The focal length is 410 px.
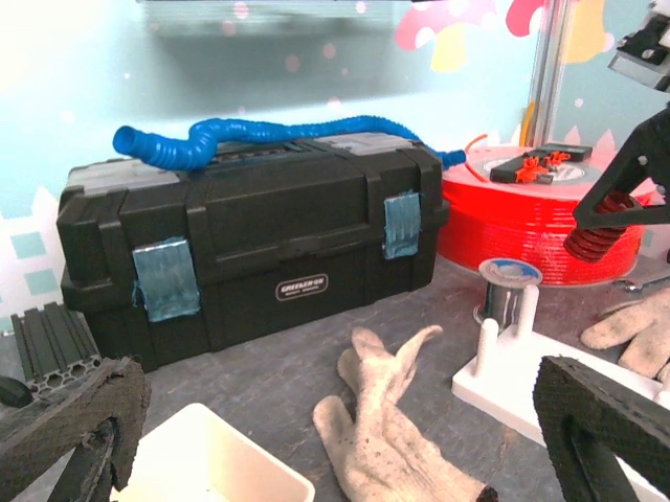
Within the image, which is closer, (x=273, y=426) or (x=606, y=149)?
(x=273, y=426)

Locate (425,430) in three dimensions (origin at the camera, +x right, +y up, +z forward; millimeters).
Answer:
(69, -143, 332)

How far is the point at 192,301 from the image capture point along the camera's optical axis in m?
0.381

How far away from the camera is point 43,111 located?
1.506 ft

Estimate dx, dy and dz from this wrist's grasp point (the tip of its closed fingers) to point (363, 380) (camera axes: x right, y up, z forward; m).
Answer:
(0.017, -0.064, 0.223)

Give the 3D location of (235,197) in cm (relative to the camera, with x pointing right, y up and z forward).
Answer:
(-9.8, 5.4, 37.5)

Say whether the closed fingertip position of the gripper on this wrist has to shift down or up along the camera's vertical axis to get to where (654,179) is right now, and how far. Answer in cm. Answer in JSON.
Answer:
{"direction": "up", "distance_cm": 7.8}

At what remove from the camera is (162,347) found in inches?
15.86

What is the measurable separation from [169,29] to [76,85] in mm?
125

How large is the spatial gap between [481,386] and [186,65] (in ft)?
1.633

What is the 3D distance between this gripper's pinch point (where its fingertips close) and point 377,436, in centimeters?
22.0

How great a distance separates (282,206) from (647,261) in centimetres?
54.7

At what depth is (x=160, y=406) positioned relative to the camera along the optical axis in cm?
37.0

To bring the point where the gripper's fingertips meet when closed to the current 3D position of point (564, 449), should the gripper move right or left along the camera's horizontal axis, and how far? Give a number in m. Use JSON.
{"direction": "right", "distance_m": 0.046}

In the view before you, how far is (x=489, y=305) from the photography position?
462 millimetres

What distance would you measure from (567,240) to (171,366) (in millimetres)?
388

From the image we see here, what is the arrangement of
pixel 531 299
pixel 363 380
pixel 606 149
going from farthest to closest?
1. pixel 606 149
2. pixel 531 299
3. pixel 363 380

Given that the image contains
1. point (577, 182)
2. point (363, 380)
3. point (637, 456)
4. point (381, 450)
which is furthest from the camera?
point (577, 182)

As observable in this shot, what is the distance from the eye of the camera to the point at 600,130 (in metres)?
0.715

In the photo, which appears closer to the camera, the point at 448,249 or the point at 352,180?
the point at 352,180

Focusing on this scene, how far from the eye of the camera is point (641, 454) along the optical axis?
6.2 cm

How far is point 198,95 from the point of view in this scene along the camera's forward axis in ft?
1.723

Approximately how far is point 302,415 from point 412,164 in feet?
0.941

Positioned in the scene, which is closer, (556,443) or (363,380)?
(556,443)

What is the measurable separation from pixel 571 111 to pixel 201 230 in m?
0.707

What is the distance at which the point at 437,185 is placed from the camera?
1.557 feet

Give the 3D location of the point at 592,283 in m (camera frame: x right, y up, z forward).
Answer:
(0.334, -0.038, 0.540)
